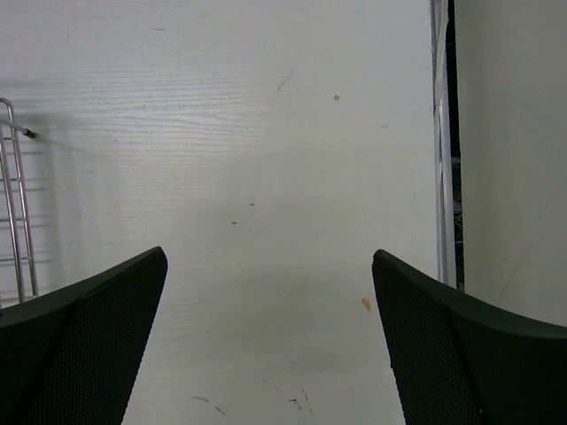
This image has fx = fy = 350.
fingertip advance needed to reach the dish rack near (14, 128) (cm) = 13.1
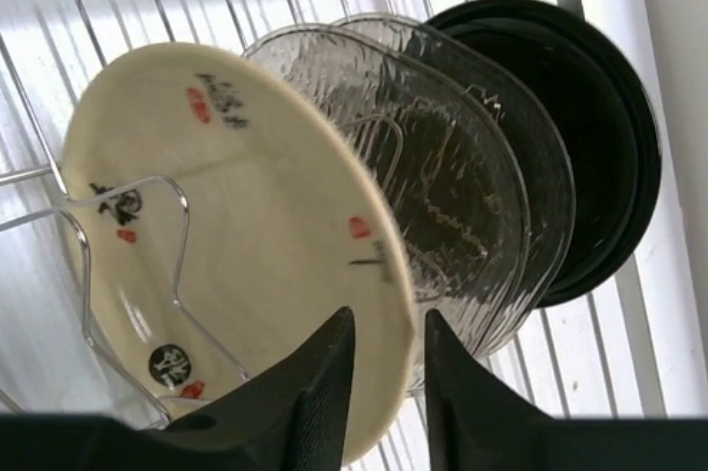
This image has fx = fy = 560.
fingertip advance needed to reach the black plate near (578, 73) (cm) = 13.2
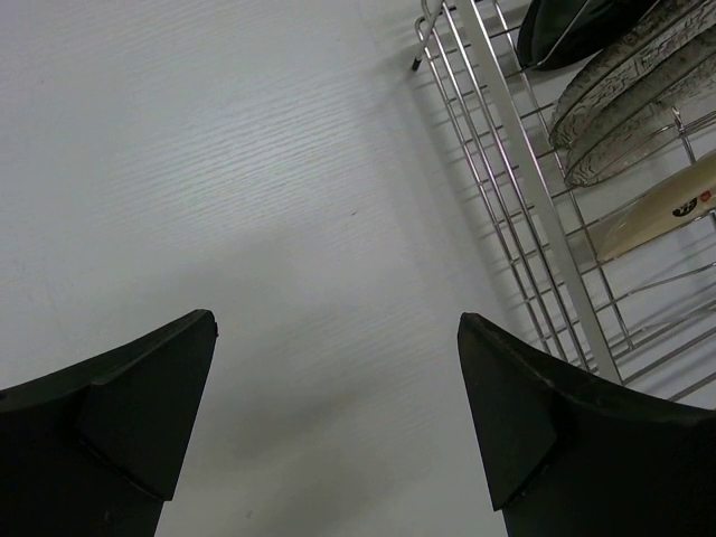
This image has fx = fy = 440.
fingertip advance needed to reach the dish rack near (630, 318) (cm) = 11.5
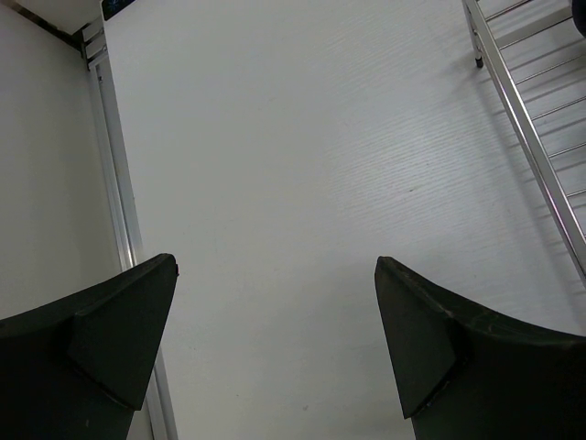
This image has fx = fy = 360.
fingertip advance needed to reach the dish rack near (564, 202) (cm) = 3.9
